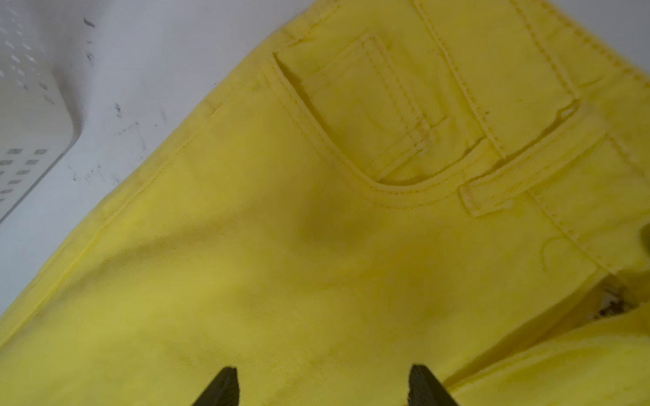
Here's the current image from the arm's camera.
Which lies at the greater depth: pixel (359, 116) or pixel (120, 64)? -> pixel (120, 64)
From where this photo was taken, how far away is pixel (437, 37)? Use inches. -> 5.4 inches
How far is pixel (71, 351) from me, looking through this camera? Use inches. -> 7.1 inches
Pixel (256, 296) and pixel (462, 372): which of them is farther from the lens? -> pixel (256, 296)
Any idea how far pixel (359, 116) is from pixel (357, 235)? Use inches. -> 2.1 inches
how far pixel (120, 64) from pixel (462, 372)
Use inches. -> 10.2 inches
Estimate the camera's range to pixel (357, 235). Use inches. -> 5.5 inches
